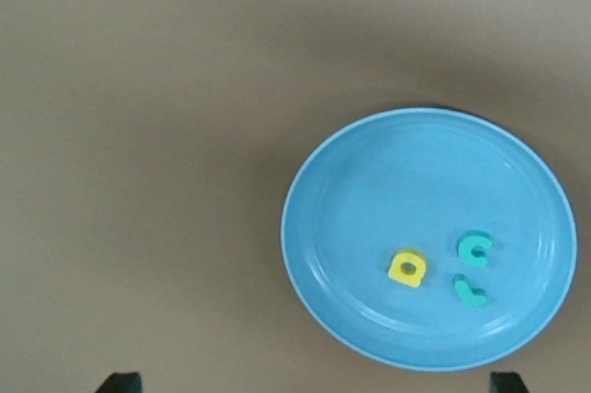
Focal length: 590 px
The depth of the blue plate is 400 millimetres.
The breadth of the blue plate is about 196 millimetres.
